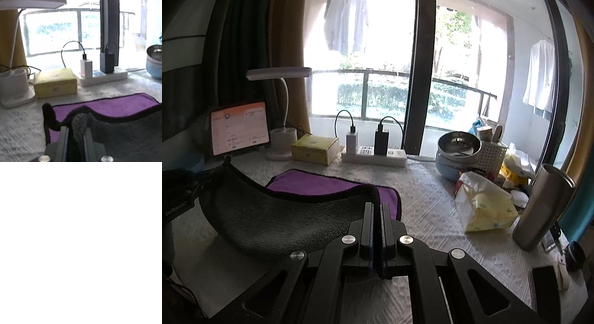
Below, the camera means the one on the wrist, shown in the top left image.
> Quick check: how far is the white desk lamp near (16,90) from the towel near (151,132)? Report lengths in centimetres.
Somewhere around 36.6 centimetres.
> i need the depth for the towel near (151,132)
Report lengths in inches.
5.5 inches from the camera.
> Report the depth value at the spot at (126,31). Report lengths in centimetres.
It's roughly 213.8 centimetres from the lens.
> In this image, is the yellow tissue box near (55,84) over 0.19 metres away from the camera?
Yes
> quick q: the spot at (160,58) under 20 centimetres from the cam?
No
